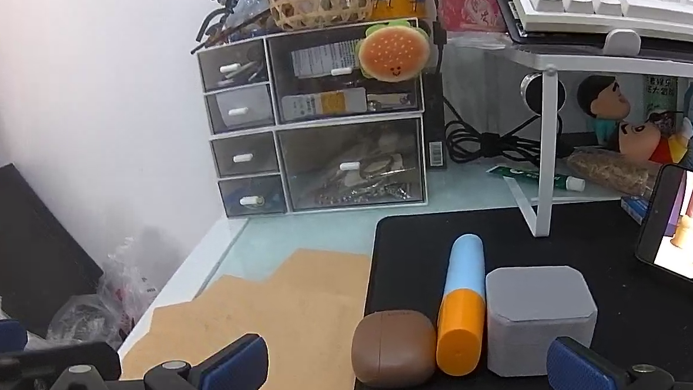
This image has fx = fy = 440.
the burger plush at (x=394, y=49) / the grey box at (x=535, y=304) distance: 0.25 m
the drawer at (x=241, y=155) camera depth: 0.41 m
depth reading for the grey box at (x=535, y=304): 0.20 m
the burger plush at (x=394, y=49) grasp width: 0.06 m
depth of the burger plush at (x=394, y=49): 0.34 m
